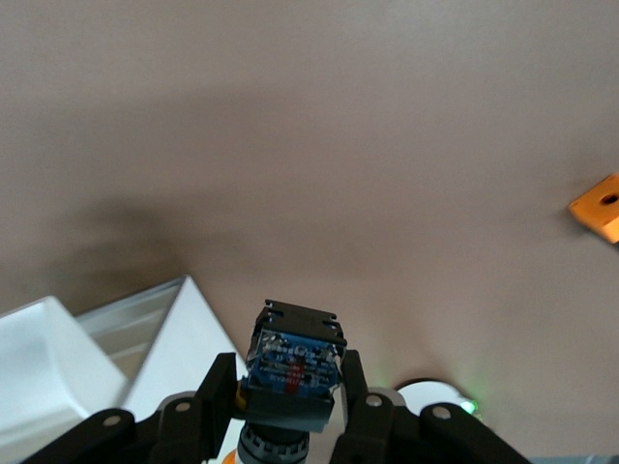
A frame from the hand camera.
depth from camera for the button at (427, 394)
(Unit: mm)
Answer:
The button at (427, 394) sits about 682 mm away.
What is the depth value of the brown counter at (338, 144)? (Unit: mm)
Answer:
The brown counter at (338, 144) sits about 502 mm away.
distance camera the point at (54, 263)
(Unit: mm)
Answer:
The point at (54, 263) sits about 578 mm away.
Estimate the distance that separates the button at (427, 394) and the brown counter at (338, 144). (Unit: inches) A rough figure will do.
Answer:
Roughly 19 in.
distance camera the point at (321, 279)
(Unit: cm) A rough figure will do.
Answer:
The depth is 60 cm.
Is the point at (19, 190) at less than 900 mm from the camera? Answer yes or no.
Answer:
Yes
